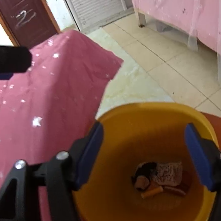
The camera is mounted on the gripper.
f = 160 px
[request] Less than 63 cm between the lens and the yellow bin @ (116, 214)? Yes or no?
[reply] Yes
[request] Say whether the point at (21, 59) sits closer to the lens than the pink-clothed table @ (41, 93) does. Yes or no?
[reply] Yes
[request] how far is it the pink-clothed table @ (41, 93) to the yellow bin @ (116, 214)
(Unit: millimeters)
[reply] It's about 305 mm.
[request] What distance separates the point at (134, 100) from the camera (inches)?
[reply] Approximately 43.4 in.
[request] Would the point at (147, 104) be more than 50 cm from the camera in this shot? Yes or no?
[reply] No
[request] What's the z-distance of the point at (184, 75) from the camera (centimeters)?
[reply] Close to 104.9 cm.
